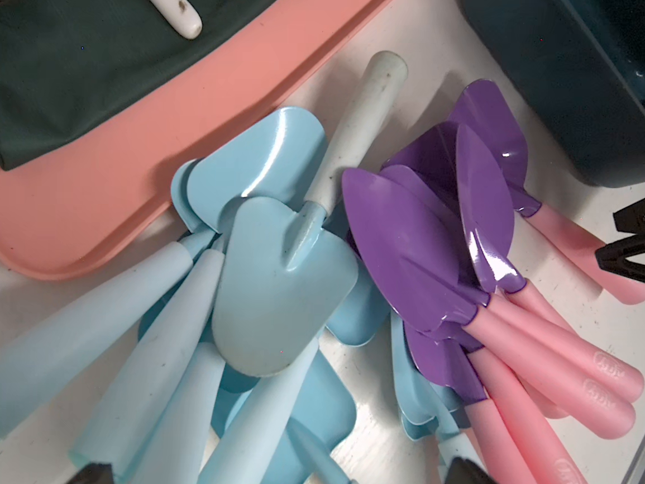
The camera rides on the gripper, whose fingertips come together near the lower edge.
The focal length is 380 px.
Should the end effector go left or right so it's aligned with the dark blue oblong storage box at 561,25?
The dark blue oblong storage box at 561,25? right.
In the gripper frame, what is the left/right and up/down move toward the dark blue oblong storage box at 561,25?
Shift 188 mm right and 107 mm up.
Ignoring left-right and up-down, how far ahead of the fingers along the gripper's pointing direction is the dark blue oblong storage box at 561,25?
Roughly 229 mm.
